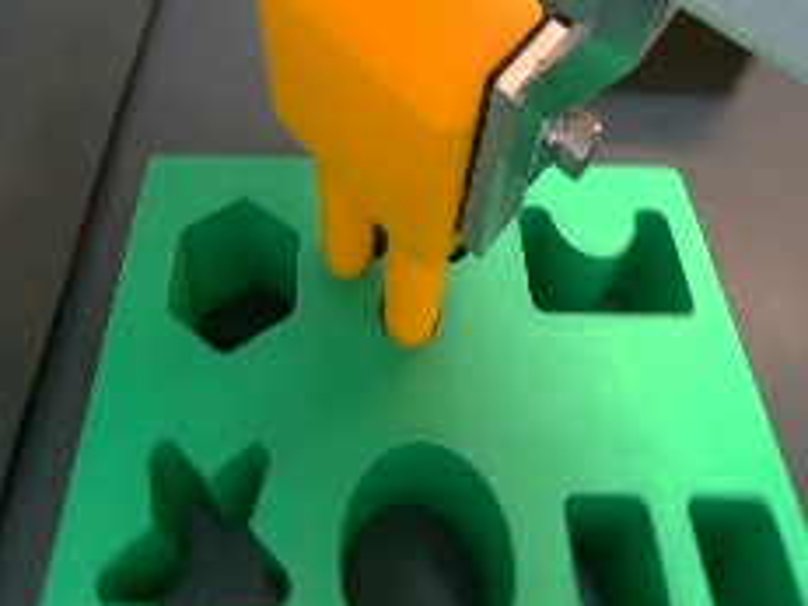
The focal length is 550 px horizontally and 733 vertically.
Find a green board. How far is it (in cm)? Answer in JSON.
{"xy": [582, 411], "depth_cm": 18.5}
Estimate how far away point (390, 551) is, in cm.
20.9
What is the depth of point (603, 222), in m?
0.22
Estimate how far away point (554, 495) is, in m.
0.17
